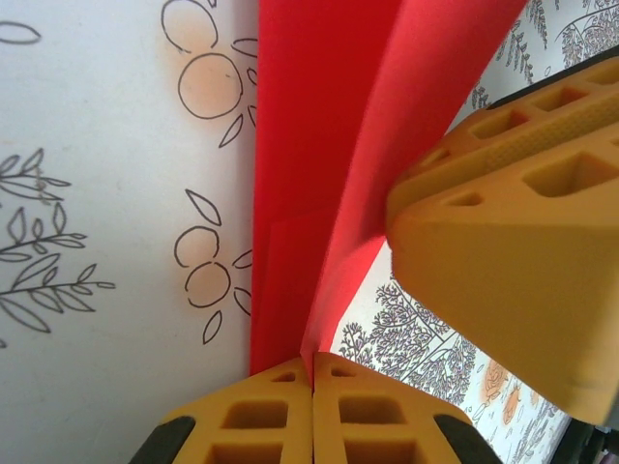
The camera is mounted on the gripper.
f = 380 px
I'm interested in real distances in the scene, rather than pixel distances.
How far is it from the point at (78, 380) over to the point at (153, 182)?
About 3.5 cm.

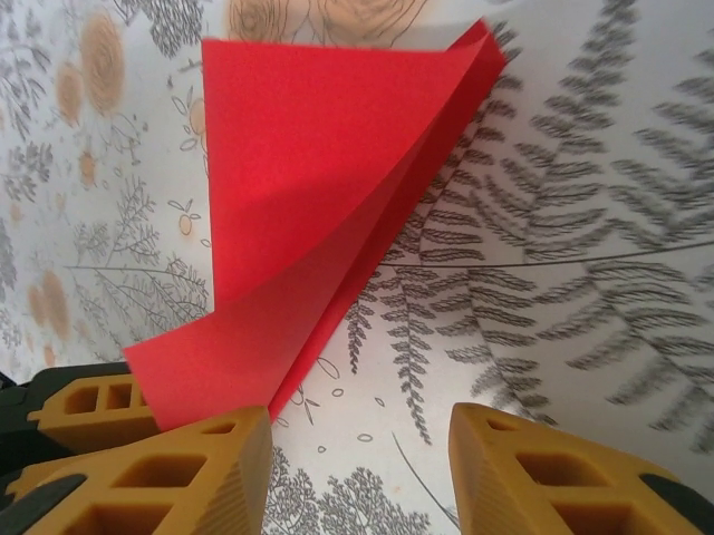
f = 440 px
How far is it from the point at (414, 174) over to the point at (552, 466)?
About 6.4 cm.

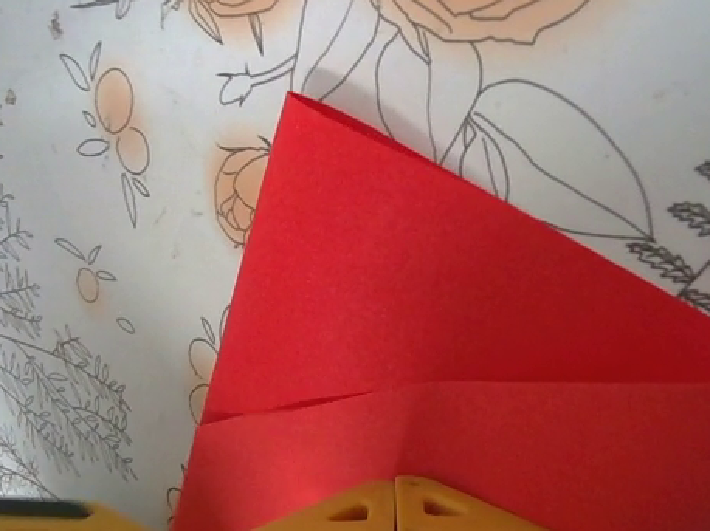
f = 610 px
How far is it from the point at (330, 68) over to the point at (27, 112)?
About 8.6 cm.

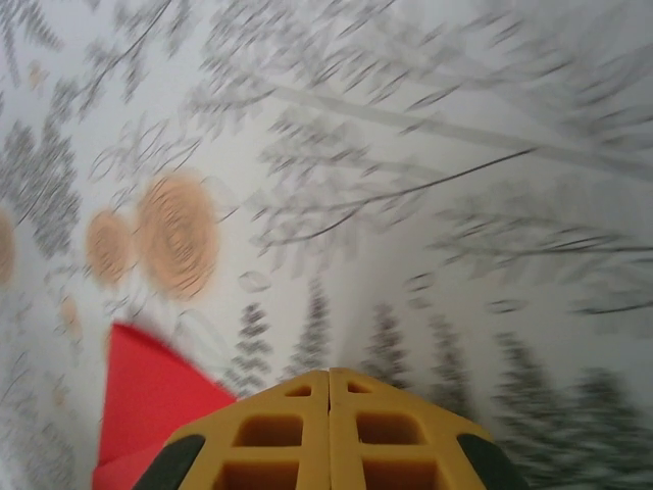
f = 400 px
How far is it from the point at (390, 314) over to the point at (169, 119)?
About 9.1 cm.

